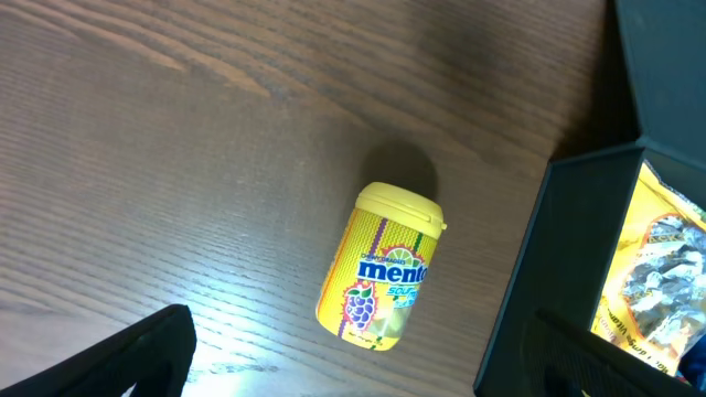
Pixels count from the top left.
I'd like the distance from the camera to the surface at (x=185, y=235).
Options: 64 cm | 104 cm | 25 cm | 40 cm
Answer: 25 cm
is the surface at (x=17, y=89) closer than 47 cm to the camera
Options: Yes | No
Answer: Yes
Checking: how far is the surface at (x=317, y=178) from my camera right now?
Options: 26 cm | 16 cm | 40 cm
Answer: 26 cm
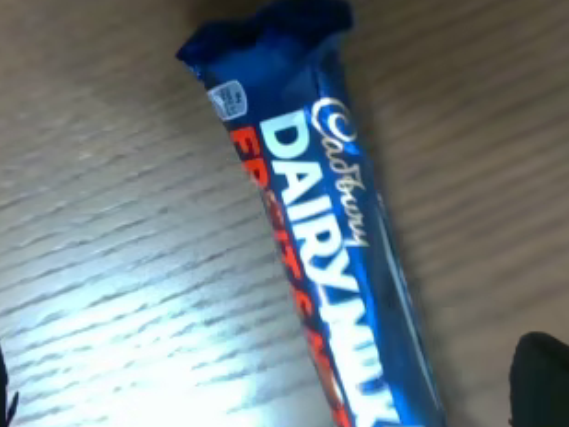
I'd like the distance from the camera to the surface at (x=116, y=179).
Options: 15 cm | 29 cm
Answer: 15 cm
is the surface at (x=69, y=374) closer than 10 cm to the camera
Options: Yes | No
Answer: No
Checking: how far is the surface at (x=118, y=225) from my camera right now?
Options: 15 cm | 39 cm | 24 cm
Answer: 15 cm
